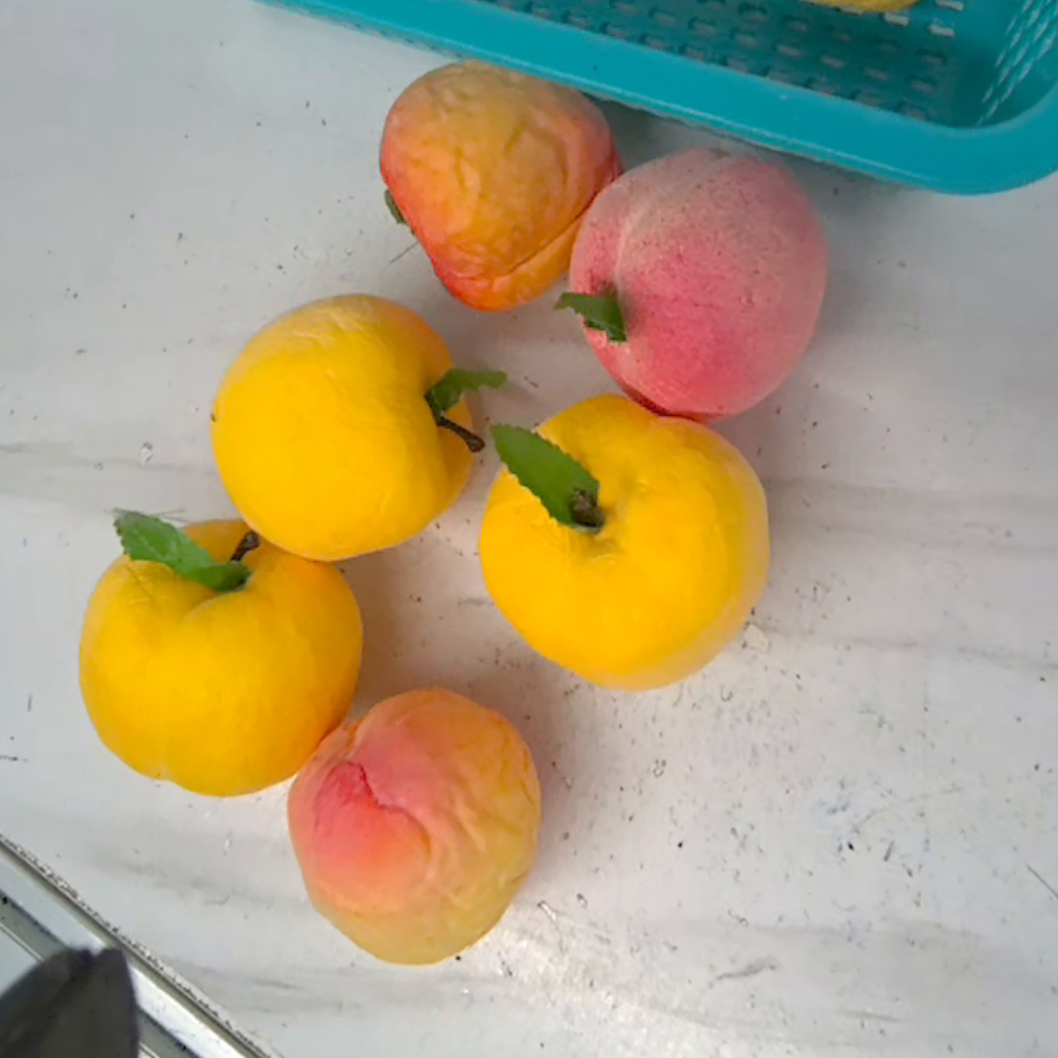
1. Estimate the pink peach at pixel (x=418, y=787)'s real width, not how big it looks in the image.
The pink peach at pixel (x=418, y=787) has a width of 0.065 m.
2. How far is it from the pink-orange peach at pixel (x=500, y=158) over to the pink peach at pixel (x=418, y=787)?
In the real scene, the pink-orange peach at pixel (x=500, y=158) and the pink peach at pixel (x=418, y=787) are separated by 0.164 m, point to point.
